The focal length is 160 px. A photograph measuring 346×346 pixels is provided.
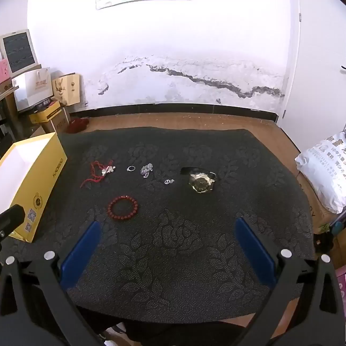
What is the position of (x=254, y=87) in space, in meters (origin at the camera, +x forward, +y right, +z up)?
(1.423, 0.880, 0.923)

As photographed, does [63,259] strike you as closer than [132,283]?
Yes

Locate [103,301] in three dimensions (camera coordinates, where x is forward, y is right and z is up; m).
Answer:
(0.198, -0.119, -0.224)

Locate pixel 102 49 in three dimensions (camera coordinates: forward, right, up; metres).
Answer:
(1.153, -0.680, 1.217)

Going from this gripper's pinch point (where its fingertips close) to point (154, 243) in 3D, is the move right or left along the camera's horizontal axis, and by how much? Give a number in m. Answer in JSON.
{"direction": "left", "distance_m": 0.033}

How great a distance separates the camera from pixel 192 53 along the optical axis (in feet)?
4.048

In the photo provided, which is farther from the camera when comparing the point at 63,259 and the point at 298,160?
the point at 298,160

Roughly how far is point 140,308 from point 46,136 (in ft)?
1.690

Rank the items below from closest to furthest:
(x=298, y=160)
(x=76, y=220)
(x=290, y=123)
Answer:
(x=76, y=220), (x=298, y=160), (x=290, y=123)

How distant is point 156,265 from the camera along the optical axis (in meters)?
0.257

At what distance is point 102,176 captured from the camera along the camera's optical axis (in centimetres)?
41.1

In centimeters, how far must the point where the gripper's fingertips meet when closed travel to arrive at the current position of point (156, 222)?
20.5

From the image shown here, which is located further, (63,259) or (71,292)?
(71,292)

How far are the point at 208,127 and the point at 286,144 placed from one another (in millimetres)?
824

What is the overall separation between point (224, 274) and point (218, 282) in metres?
0.021

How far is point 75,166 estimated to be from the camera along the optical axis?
0.438m

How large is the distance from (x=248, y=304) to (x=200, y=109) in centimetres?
172.8

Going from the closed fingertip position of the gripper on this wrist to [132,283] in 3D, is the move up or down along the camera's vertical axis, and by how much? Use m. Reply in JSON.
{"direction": "down", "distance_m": 0.154}

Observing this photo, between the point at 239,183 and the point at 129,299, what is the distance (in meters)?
0.360

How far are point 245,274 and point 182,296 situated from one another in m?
0.121

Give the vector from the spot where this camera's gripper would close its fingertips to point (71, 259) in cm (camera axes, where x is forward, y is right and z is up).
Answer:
(-6.2, -5.3, -0.9)

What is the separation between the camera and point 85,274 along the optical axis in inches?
9.09

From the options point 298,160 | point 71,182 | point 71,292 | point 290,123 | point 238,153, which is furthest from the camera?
point 290,123

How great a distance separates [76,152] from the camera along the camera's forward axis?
1.609 feet

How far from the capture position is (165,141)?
0.517 meters

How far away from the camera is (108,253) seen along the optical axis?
0.882ft

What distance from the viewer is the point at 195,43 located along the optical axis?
1157mm
